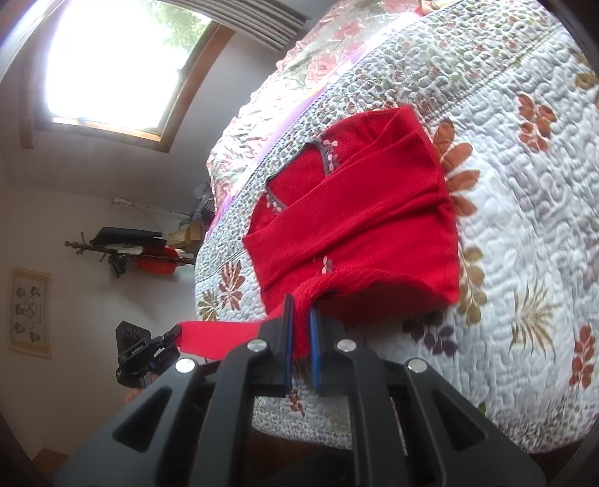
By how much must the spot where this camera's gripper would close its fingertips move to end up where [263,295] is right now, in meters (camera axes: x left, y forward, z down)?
(0.090, 0.401, 0.080)

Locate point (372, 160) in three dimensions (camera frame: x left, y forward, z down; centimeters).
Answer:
(-10.6, 31.5, -12.8)

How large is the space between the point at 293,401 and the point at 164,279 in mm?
2369

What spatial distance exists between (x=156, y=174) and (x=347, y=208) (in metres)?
2.512

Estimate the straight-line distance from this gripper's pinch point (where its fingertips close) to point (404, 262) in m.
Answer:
0.209

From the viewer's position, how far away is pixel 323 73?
75.6 centimetres

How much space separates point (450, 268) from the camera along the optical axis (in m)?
0.237

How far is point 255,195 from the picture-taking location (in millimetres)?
549

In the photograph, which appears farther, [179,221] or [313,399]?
[179,221]

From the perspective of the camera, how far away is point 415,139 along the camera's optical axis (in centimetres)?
25.4

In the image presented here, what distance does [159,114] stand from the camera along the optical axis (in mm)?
1633

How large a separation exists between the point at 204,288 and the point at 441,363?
0.828 metres

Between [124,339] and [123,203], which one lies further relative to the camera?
[123,203]

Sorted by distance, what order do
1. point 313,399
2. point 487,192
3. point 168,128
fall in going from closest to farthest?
point 487,192 < point 313,399 < point 168,128

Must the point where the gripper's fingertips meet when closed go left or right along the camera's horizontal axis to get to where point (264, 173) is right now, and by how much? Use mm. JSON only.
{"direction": "left", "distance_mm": 87}

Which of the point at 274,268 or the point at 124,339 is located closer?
the point at 124,339

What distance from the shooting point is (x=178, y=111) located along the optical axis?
5.071 feet

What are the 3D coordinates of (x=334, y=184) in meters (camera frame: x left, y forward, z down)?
(-0.056, 0.367, -0.101)

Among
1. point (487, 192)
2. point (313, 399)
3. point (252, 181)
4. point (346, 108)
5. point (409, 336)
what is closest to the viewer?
point (487, 192)

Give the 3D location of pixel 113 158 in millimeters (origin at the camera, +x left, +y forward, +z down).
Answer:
(1946, 1654, -910)

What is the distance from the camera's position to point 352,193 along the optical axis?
346 millimetres

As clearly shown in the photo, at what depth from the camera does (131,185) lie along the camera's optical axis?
81.02 inches

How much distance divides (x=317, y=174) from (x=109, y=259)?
226.8 centimetres

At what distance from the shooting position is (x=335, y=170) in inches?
14.29

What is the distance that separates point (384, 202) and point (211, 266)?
26.88 inches

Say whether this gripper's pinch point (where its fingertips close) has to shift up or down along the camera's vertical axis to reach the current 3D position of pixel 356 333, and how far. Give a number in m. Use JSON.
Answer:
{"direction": "down", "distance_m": 0.099}

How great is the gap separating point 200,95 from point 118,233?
4.671ft
